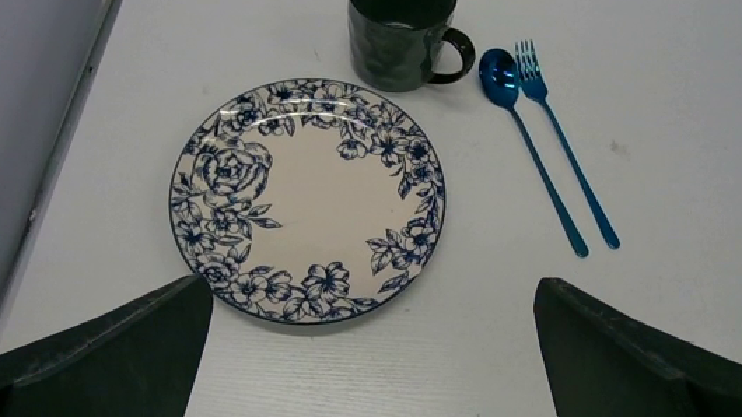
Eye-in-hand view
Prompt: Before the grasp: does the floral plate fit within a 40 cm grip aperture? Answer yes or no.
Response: Yes.

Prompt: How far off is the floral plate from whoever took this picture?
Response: 45.1 cm.

